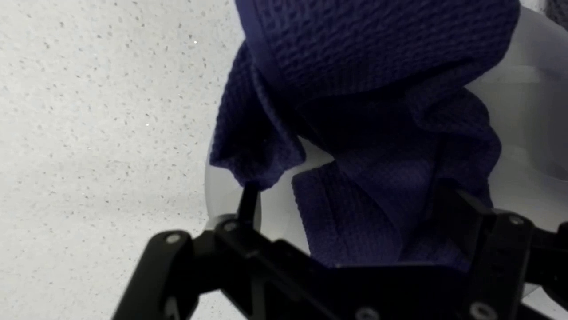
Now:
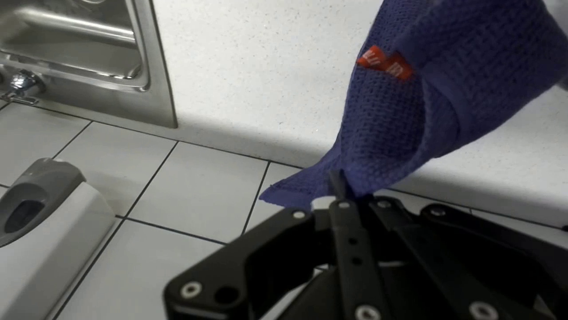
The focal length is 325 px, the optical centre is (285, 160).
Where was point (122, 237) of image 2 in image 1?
out of view
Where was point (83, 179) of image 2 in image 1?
out of view
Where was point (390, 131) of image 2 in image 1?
moved
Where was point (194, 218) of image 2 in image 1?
out of view
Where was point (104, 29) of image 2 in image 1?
out of view
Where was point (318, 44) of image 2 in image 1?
[165, 193]
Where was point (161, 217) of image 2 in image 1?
out of view
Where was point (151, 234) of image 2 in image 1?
out of view
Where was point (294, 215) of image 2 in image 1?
on the gripper
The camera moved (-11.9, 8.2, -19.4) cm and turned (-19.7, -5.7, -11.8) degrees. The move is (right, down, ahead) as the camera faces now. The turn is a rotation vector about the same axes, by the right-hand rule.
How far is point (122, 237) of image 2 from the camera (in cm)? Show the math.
Same point in image 1: out of view, so can't triangulate
Depth by eye: about 53.8 cm
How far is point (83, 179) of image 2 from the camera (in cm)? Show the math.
Same point in image 1: out of view, so can't triangulate
Depth by eye: about 52.0 cm
